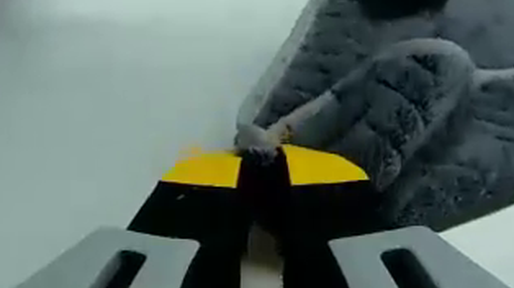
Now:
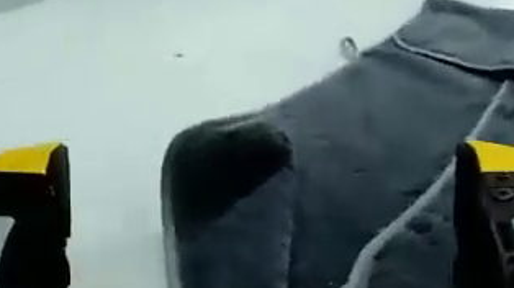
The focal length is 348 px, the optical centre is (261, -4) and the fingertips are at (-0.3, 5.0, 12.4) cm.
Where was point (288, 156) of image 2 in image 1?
out of view
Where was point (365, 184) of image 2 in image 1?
[485, 49]
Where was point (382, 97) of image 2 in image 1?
[513, 9]
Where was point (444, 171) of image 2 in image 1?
out of view
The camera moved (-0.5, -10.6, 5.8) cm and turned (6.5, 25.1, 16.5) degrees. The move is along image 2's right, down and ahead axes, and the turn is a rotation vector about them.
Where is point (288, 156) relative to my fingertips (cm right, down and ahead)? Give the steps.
In image 1: out of view, so can't triangulate
Depth ~ 23.0 cm
Right of the camera ~ 2.0 cm
Down from the camera ~ 11.4 cm
Offset = (right, down, depth) - fingertips = (2.0, 11.4, 23.0) - (-0.3, 5.0, 12.4) = (2.3, 6.4, 10.6) cm
Between the fingers? no
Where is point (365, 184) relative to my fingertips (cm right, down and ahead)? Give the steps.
In image 1: (485, 49)
Lens distortion: too large to triangulate
Depth ~ 22.2 cm
Right of the camera ~ 7.7 cm
Down from the camera ~ 13.9 cm
Offset = (right, down, depth) - fingertips = (7.7, 13.9, 22.2) - (-0.3, 5.0, 12.4) = (8.0, 8.9, 9.8) cm
Between the fingers? no
